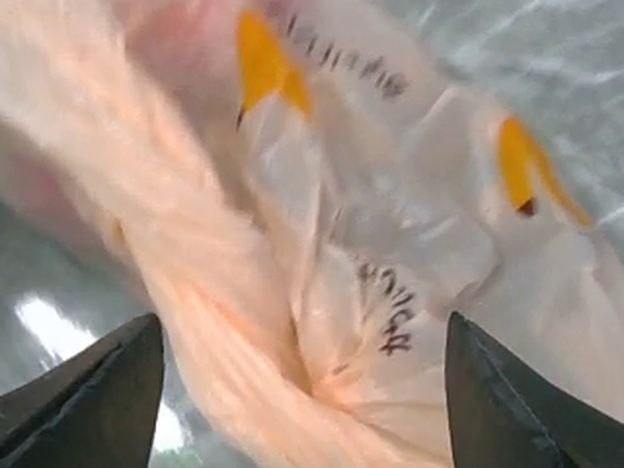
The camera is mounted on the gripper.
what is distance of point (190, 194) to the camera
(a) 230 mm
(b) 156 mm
(a) 230 mm
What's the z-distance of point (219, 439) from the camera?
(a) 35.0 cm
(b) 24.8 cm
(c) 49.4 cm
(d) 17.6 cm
(a) 35.0 cm
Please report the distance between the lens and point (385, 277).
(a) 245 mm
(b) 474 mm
(a) 245 mm
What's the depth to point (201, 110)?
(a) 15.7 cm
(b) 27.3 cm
(b) 27.3 cm
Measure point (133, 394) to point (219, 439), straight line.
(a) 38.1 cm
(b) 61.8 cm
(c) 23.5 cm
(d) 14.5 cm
(c) 23.5 cm
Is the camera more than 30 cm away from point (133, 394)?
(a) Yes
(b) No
(b) No
